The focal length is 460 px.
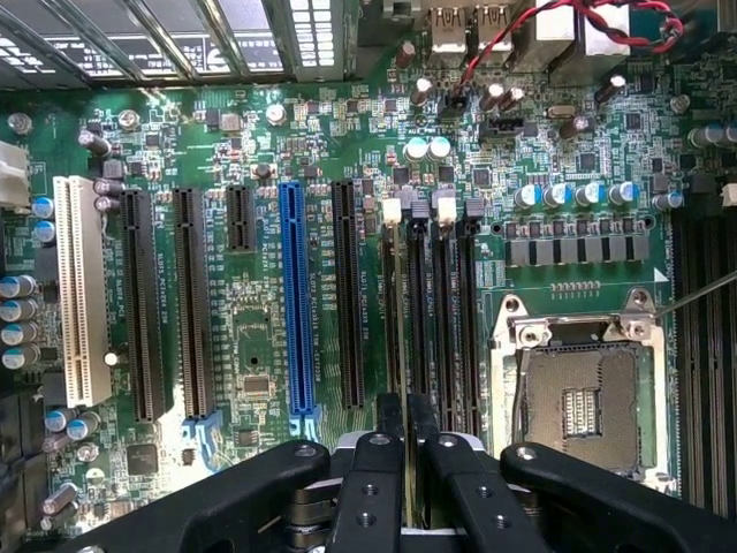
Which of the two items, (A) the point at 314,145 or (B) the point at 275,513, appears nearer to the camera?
(B) the point at 275,513

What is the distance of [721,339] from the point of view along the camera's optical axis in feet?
0.64

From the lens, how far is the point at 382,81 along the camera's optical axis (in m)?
0.19

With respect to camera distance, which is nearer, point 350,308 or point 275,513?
point 275,513

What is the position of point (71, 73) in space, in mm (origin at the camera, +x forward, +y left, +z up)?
(169, 112, 79)

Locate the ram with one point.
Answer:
[401, 311]

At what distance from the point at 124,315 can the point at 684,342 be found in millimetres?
235

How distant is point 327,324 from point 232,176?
7.2 centimetres

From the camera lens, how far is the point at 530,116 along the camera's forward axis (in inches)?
7.50

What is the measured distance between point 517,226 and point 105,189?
165mm

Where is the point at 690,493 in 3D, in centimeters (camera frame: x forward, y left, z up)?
(19.5, -14.1, -9.2)

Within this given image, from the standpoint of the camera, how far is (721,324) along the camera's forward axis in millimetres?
195

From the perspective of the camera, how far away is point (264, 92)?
7.27 inches

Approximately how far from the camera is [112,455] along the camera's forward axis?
18.3 cm

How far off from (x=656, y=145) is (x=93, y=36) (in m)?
0.22

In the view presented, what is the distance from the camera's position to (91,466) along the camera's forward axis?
0.18m

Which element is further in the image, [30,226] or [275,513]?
[30,226]

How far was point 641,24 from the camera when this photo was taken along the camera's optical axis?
7.22 inches
